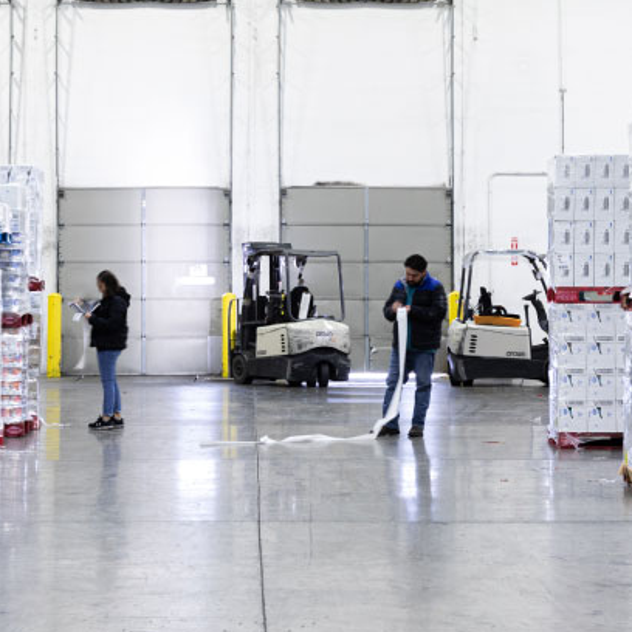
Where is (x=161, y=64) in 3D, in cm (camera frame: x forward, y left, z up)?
(2018, 232, 378)

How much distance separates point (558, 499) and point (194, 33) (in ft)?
43.4

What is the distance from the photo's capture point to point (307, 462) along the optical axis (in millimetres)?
10348

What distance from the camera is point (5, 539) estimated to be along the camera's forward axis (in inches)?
281

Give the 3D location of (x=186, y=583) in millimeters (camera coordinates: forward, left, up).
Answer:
(6100, 573, -1178)

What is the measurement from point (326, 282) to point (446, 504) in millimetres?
11832

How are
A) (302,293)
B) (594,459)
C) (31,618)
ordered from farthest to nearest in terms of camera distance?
1. (302,293)
2. (594,459)
3. (31,618)

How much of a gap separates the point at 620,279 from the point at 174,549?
5.25 metres

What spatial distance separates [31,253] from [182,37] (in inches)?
320

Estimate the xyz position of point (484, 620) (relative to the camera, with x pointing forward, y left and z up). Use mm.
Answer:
(5427, -657, -1187)

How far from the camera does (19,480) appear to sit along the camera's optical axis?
30.7 ft

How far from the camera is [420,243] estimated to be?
20174mm

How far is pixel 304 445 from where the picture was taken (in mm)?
11466

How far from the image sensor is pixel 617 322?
10900 millimetres

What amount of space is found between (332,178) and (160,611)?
15.1 m

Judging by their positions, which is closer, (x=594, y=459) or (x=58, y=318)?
(x=594, y=459)

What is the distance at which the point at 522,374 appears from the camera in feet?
58.7

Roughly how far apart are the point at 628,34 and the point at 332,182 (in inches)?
200

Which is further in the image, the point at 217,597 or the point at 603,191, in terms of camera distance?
the point at 603,191

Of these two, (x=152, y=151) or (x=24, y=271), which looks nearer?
(x=24, y=271)

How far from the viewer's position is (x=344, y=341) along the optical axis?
1755 cm

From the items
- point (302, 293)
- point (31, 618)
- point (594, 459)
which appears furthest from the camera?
point (302, 293)

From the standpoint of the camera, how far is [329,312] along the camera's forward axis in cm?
1997
